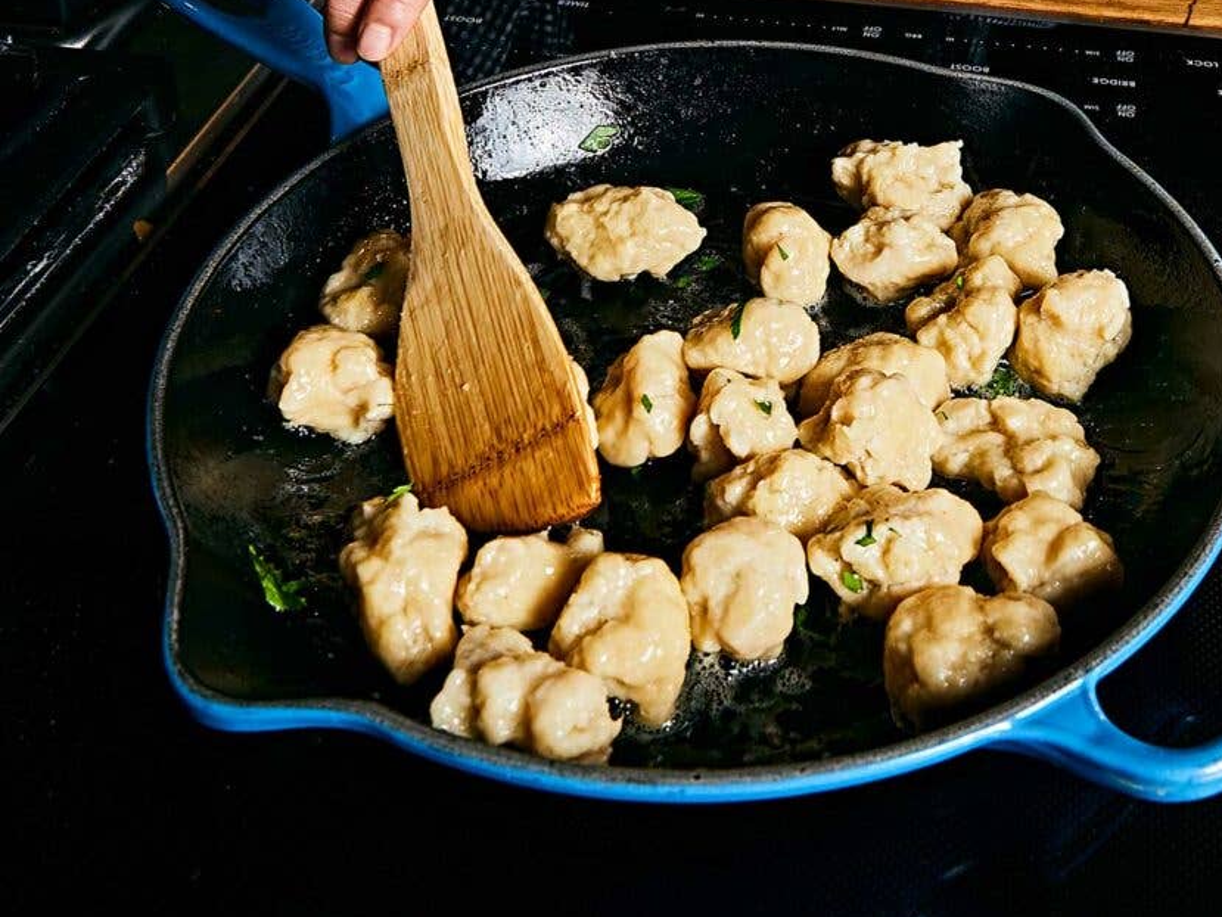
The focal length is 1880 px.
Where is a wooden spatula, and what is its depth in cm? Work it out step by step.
Pixel: (478, 330)
Endpoints: (428, 5), (522, 530)
Apparent size = sqrt((522 - 428)^2 + (530 - 5)^2) = 533 px
Real size: about 15.1 cm
Depth = focal length * real size / apparent size = 1880 * 15.1 / 533 = 53.3 cm
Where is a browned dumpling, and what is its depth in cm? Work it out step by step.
Pixel: (960, 649)
Endpoints: (886, 681), (1053, 609)
Apparent size = sqrt((1053 - 886)^2 + (681 - 609)^2) = 182 px
Real size: about 4.6 cm
Depth = focal length * real size / apparent size = 1880 * 4.6 / 182 = 47.5 cm
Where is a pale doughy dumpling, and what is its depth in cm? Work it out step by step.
Pixel: (404, 581)
Endpoints: (398, 497), (413, 681)
Apparent size = sqrt((413 - 398)^2 + (681 - 497)^2) = 185 px
Real size: about 4.9 cm
Depth = focal length * real size / apparent size = 1880 * 4.9 / 185 = 49.8 cm
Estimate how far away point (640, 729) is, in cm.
49.1
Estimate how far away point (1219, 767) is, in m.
0.425
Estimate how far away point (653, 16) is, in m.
0.695
